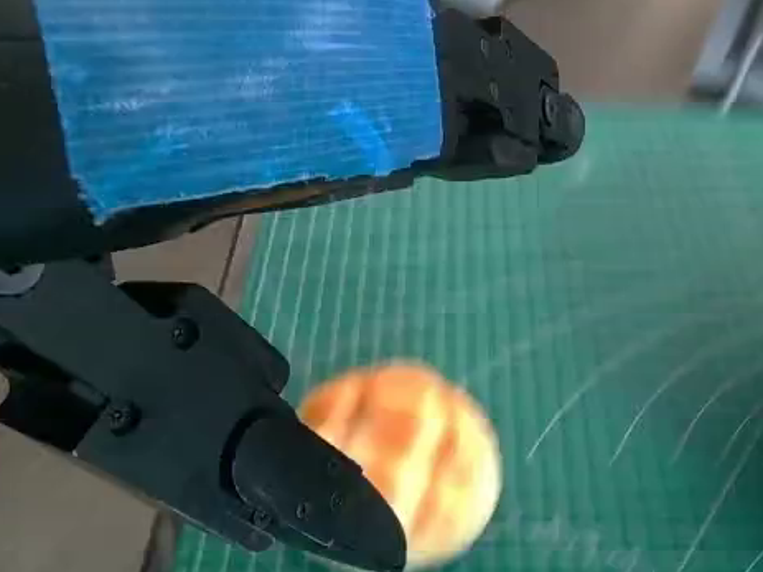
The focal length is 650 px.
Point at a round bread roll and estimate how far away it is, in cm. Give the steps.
Position in the image: (422, 440)
Edges: (362, 370), (475, 539)
Apparent size = sqrt((475 - 362)**2 + (539 - 370)**2) = 203 px
True size ~ 7.1 cm
Depth = focal length * true size / apparent size = 650 * 7.1 / 203 = 22.7 cm
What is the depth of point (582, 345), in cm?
29.7
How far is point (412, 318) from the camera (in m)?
0.30
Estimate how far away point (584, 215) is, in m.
0.35
